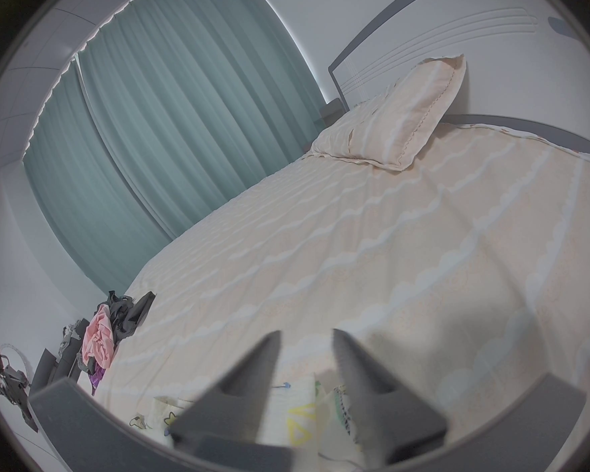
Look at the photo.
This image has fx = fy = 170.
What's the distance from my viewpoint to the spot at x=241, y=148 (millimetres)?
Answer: 1257 millimetres
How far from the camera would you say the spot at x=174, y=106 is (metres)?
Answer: 0.994 metres
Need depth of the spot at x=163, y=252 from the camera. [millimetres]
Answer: 1084 millimetres
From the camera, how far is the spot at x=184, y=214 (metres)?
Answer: 1.380 metres
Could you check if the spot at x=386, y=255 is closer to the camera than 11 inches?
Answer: Yes
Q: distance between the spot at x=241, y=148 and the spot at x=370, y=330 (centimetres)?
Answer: 145.2 centimetres
